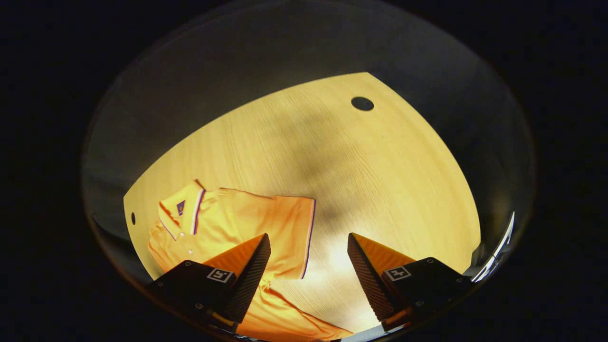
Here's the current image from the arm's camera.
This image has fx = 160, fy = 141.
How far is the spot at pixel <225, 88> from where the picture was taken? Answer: 24.5 cm
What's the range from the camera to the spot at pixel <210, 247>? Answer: 21.5 cm
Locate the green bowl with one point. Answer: Not in the image
